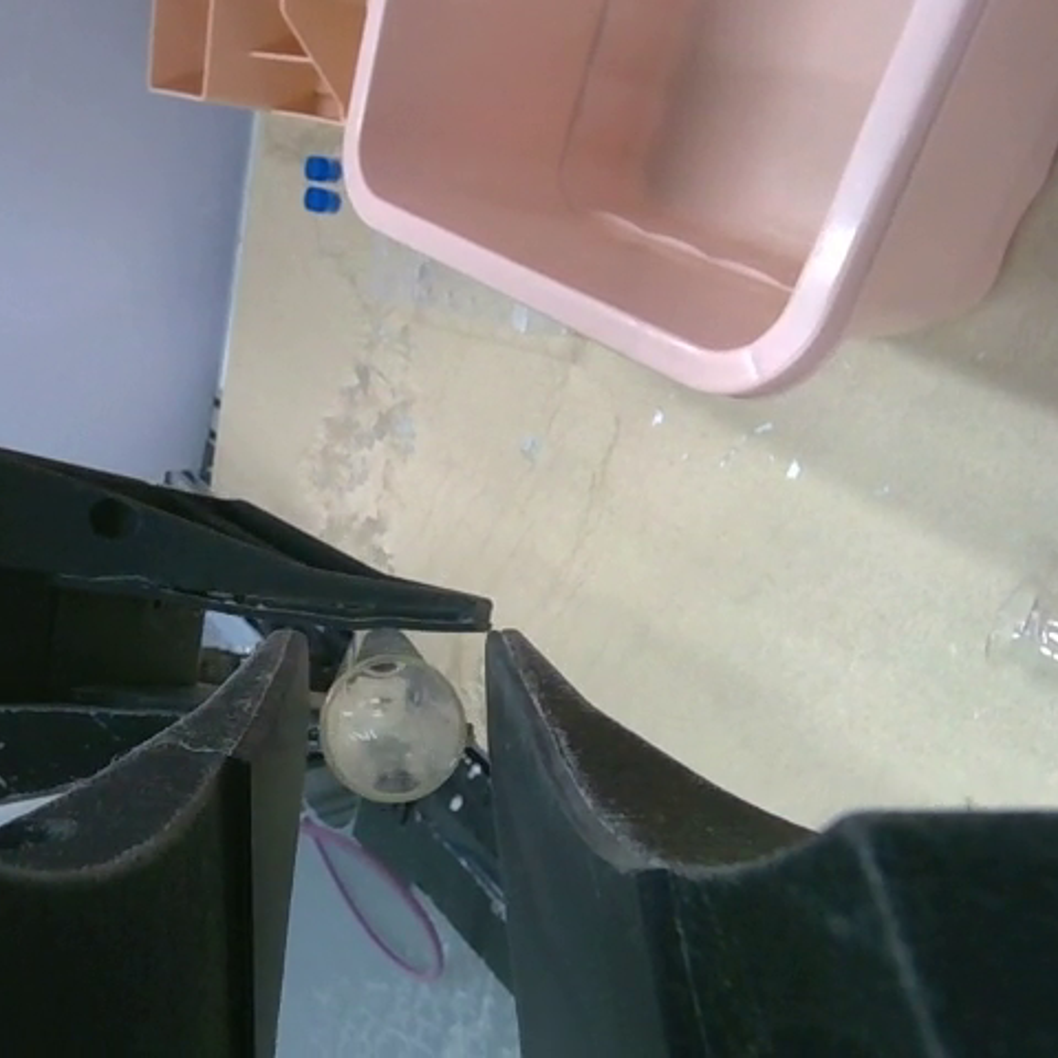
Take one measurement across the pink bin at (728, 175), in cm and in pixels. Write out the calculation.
Physical size: about 22.7 cm
Edges: (353, 197), (1032, 197)
Apparent size = 1032 - 353 = 679 px
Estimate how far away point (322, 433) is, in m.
0.67
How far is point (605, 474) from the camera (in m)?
0.47
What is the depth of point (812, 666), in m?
0.39
